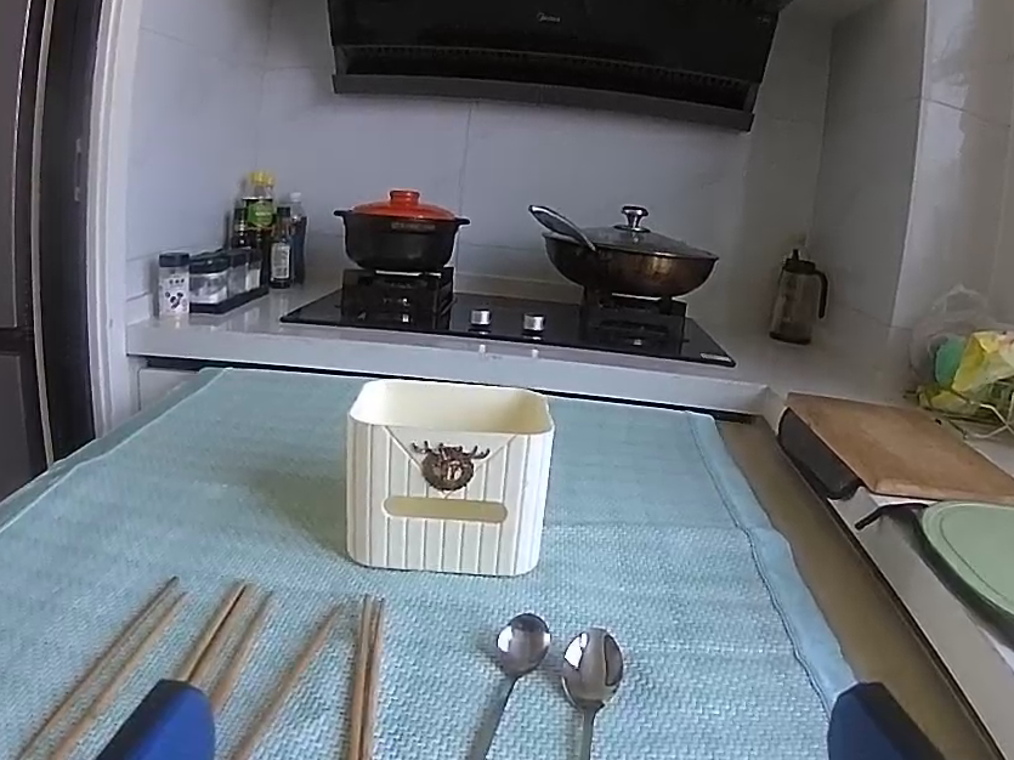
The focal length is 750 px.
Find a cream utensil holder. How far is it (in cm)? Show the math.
Location: (445, 464)
Opposite edges: (347, 470), (547, 485)
Size in the image = √((547 - 347)² + (485 - 470)²) = 201 px
True size ≈ 15.8 cm
Depth = focal length × true size / size in the image = 750 × 15.8 / 201 = 59.0 cm
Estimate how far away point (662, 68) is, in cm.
131.8
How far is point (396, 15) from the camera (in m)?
1.267
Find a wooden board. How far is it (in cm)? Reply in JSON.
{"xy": [904, 453], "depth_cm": 76.2}
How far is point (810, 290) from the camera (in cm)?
143.4
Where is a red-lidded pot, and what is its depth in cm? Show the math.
Location: (391, 234)
Opposite edges: (344, 230), (457, 230)
Size in the image = 457 - 344 = 113 px
True size ≈ 20.7 cm
Depth = focal length × true size / size in the image = 750 × 20.7 / 113 = 137.4 cm
